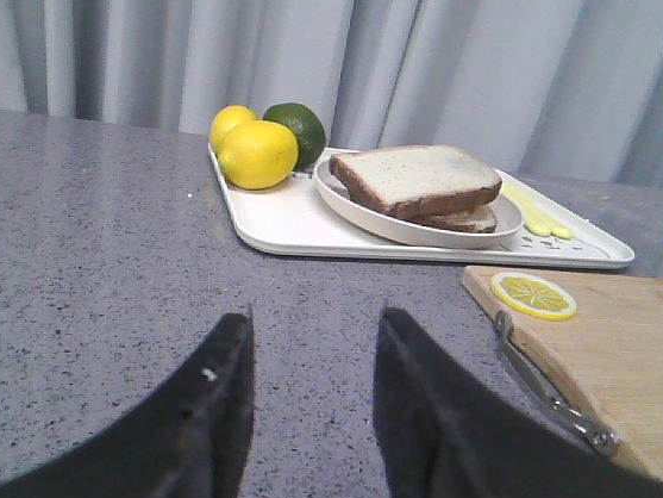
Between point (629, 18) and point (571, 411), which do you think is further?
point (629, 18)

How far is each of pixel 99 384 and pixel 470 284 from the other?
27.0 cm

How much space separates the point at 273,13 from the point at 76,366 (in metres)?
0.508

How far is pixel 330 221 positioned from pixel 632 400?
0.898 feet

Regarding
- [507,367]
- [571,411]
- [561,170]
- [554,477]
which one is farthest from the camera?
[561,170]

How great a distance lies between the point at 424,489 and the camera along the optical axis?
0.086 metres

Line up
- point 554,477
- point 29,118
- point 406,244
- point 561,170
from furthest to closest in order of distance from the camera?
point 561,170 → point 29,118 → point 406,244 → point 554,477

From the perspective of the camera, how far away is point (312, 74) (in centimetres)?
68.7

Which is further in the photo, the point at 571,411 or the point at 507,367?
the point at 507,367

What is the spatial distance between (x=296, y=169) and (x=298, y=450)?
0.395 metres

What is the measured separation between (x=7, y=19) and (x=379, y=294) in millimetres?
490

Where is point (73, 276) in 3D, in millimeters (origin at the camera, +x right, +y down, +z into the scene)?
(-158, 17, 356)

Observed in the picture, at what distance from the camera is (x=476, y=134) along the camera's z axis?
0.806m

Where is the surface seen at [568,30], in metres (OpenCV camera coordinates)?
(0.303, -0.280, 0.748)

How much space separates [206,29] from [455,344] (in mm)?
458

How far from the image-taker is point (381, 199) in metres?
0.481

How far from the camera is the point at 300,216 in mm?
514

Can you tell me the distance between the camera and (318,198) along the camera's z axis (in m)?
0.563

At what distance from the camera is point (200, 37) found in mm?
639

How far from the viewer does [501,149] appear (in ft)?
2.690

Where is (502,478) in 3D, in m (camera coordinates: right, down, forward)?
(0.018, 0.025, 0.066)

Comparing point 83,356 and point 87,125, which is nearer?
point 83,356

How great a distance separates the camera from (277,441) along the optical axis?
0.262 meters
